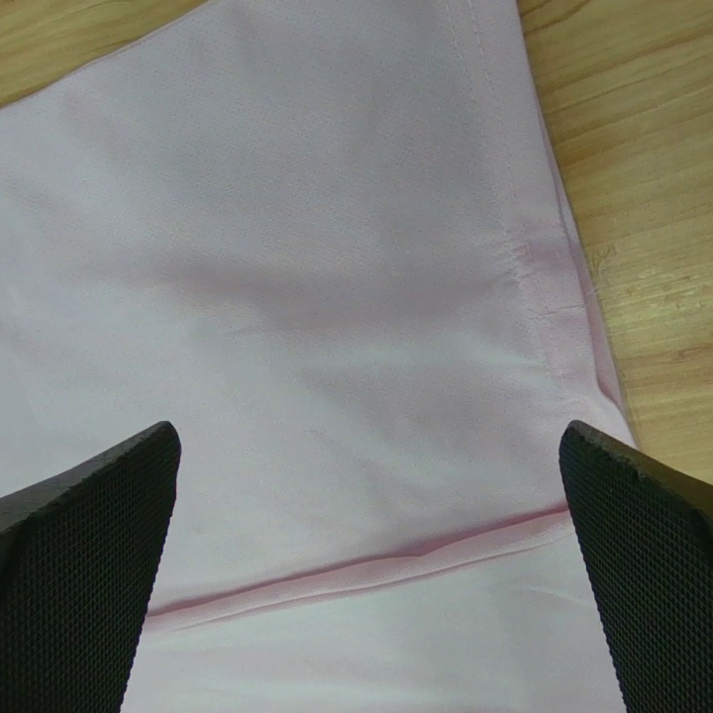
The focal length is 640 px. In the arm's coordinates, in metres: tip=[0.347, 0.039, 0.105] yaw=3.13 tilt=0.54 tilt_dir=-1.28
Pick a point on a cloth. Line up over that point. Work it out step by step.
Cloth: pixel (240, 244)
Where the gripper would land: (418, 313)
Error right in the image: about -0.065 m
Error up in the image: about 0.024 m
Image right, in the arm's axes = (cos(yaw), sin(yaw)) = (cos(3.13), sin(3.13)) = (-1.000, 0.012)
Image up, in the arm's axes = (-sin(yaw), cos(yaw)) = (-0.012, -1.000)
Move = error right * image right + error up * image up = -0.065 * (-1.000, 0.012) + 0.024 * (-0.012, -1.000) = (0.065, -0.025) m
Target = tip + move = (0.347, 0.039) + (0.065, -0.025) = (0.412, 0.014) m
Length of the move = sqrt(0.065^2 + (-0.025)^2) = 0.070 m
Lined up before moving (within 0.02 m)? 0.070 >= 0.02, so no
